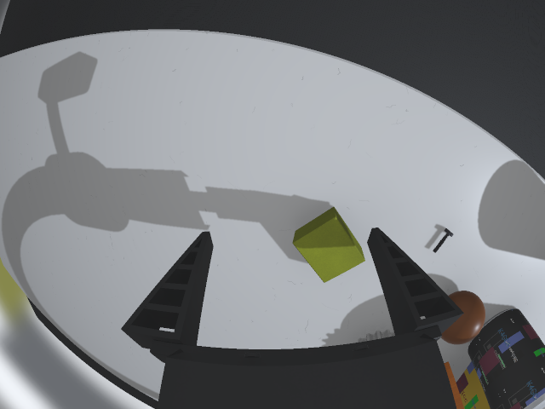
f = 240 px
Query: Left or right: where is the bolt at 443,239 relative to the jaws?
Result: The bolt at 443,239 is positioned to the gripper's right.
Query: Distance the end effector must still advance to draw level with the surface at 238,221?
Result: Only counting the approach direction, the surface at 238,221 is forward of the fingertip plane by 0.031 meters.
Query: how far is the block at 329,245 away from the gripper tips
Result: Distance from the fingertips to the block at 329,245: 0.023 meters.
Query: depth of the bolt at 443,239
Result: The bolt at 443,239 appears at a camera distance of 0.129 meters.
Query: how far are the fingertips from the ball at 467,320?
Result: Measured from the fingertips, the ball at 467,320 is 0.138 meters away.
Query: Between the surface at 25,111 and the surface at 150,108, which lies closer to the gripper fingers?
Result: Of the surface at 25,111 and the surface at 150,108, the manipulator's fingertips sit nearer to the surface at 150,108.
